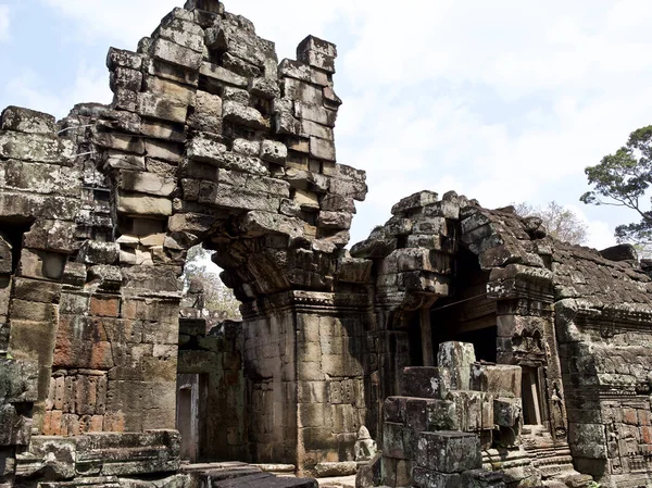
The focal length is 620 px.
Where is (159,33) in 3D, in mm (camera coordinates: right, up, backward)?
(-2712, 3428, -10125)

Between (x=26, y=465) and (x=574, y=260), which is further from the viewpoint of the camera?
(x=574, y=260)

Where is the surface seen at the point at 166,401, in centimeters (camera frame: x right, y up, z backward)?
(-229, -226, -895)

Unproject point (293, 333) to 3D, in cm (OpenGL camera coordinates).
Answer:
(-55, -154, -1077)

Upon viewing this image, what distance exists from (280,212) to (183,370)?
12.5 ft

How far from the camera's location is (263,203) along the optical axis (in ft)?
34.6

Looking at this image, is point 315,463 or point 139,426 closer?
point 139,426

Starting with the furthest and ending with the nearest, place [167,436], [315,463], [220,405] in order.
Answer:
1. [220,405]
2. [315,463]
3. [167,436]

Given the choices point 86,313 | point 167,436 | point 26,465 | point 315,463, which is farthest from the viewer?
point 315,463

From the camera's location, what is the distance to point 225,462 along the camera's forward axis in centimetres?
1076

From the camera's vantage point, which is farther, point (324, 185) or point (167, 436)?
point (324, 185)

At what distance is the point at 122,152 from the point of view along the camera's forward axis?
952 centimetres

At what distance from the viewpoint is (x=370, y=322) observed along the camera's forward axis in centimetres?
1148

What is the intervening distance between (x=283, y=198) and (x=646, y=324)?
22.2ft

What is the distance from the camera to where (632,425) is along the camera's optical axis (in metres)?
9.52

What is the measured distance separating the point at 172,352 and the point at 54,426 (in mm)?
1851

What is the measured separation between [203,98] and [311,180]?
2389 mm

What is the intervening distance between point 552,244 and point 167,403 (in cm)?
697

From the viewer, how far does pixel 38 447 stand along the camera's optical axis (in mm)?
5852

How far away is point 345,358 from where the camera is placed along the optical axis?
36.6ft

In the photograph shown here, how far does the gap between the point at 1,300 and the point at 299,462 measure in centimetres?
612

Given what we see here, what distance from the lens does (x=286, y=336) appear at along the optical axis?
10961mm

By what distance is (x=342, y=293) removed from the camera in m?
11.4
